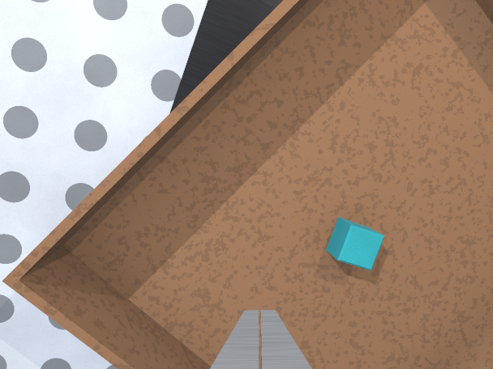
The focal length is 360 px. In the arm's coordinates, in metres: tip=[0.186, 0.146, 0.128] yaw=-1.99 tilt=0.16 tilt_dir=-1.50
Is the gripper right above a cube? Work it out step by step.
Cube: pixel (354, 243)
Spot straight below the gripper: (230, 226)
Offset right in the picture ≈ 0.075 m
Offset up in the picture ≈ -0.009 m
Picture right, in the arm's axes = (cos(yaw), sin(yaw)) = (cos(-1.99), sin(-1.99)) = (-0.407, -0.913)
Picture up, in the arm's axes = (-sin(yaw), cos(yaw)) = (0.913, -0.407)
Move = offset right · picture right + offset up · picture up = 0.075 · (-0.407, -0.913) + (-0.009) · (0.913, -0.407) = (-0.039, -0.065) m
New position = tip + move = (0.186, 0.146) + (-0.039, -0.065) = (0.147, 0.081) m
Length of the move = √((-0.039)² + (-0.065)²) = 0.076 m
Lined up (within 0.02 m)? 0.076 ≥ 0.02, so no
